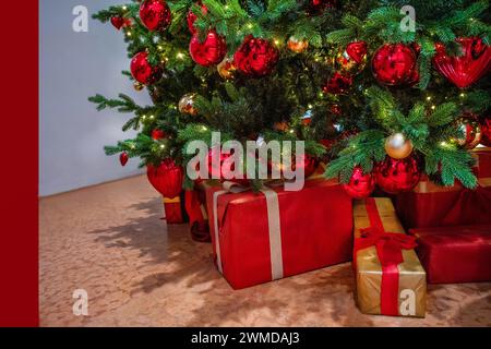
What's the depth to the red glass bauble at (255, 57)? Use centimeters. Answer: roughly 160.2 centimeters
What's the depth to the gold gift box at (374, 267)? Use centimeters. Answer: roughly 158.9 centimeters
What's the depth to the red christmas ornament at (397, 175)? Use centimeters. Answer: roughly 152.6 centimeters
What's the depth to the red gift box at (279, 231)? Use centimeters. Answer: roughly 177.4 centimeters
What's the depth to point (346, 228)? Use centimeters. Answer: roughly 188.5 centimeters
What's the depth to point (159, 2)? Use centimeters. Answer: roughly 175.7 centimeters
